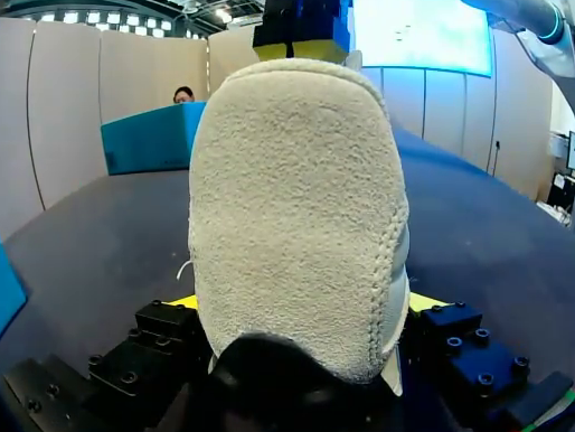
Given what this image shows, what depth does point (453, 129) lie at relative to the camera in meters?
1.68

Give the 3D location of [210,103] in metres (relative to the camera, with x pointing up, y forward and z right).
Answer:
(0.030, 0.057, -0.022)

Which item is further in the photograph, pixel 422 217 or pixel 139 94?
pixel 139 94

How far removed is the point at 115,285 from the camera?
15.5cm

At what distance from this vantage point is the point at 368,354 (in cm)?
5.5

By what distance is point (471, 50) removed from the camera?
91.8 centimetres

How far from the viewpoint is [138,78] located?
5.622 ft

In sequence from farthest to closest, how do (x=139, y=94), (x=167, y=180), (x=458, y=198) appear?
1. (x=139, y=94)
2. (x=167, y=180)
3. (x=458, y=198)

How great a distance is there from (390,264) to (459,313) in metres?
0.04

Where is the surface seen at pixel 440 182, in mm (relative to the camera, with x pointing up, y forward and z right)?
(51, 323, 246)

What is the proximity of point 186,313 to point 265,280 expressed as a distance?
0.04 meters

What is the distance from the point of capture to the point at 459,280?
13.9 centimetres

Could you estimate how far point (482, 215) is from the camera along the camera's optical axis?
21.7cm

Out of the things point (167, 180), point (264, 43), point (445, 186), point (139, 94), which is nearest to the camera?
point (264, 43)

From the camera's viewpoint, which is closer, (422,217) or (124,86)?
(422,217)

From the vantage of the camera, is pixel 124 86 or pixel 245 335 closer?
pixel 245 335

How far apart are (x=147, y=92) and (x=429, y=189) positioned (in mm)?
2589

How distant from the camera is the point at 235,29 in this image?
205.7 centimetres

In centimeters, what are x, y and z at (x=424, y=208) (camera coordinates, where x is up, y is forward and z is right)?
(0.7, 24.8, 16.3)

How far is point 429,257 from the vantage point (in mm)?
169

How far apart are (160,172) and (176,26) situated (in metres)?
4.54

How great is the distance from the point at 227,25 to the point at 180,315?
5.00m

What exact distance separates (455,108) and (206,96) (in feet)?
9.13
